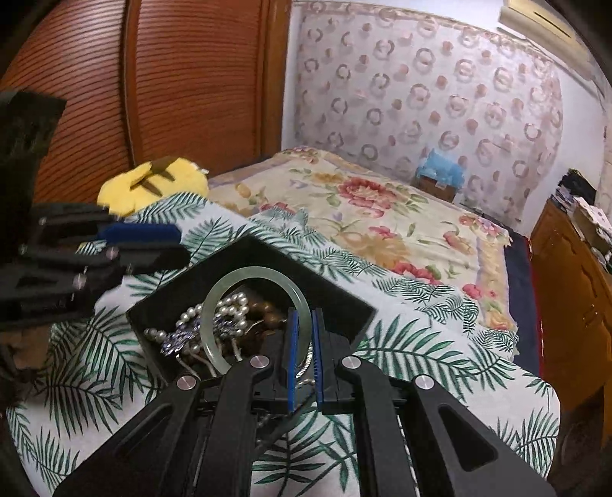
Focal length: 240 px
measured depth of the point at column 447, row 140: 141.4 cm
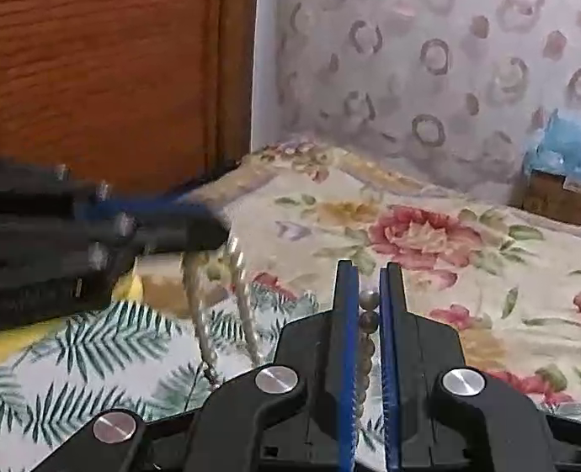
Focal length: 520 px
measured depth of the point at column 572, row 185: 167.5 cm
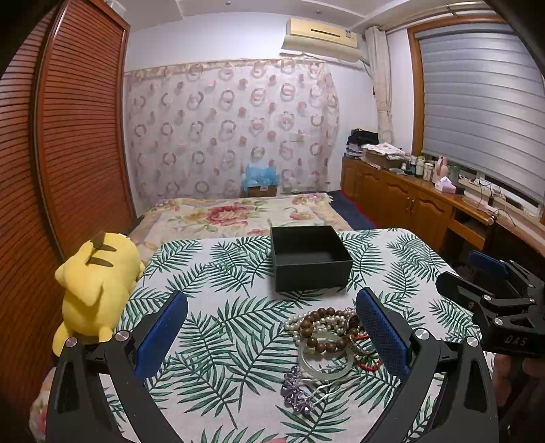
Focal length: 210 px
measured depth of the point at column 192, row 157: 197.2 cm
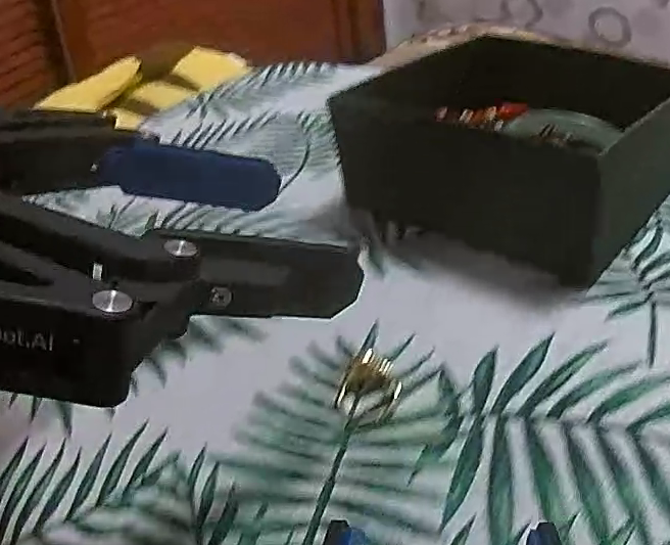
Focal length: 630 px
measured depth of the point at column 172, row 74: 80.5 cm
